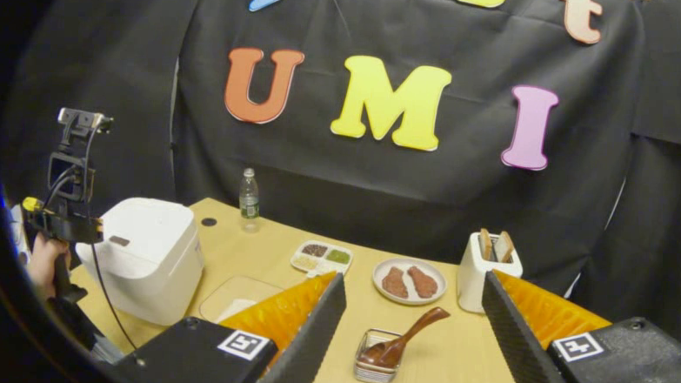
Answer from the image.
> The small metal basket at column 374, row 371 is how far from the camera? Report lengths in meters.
It's about 0.376 m away.
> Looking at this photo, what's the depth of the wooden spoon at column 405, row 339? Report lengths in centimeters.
About 39.5 cm.
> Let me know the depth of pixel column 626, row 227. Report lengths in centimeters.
I'd estimate 55.5 cm.
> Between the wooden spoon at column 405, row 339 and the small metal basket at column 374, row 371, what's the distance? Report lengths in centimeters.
Estimated: 8.7 cm.
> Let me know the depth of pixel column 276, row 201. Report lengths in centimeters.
103.5 cm, roughly.
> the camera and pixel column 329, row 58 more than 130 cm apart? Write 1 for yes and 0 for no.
0
